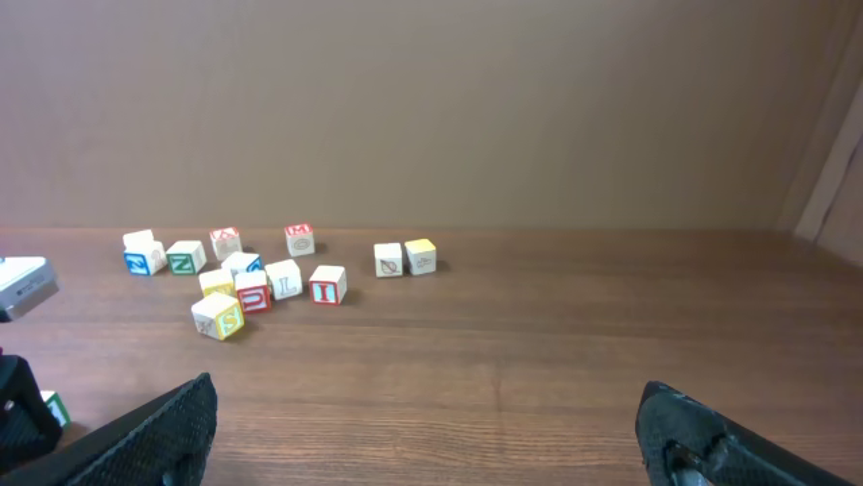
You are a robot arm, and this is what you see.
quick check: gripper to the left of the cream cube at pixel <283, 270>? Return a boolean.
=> False
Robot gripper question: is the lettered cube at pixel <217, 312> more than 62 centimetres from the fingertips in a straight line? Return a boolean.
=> False
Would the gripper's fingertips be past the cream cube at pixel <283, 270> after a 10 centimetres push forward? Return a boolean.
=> False
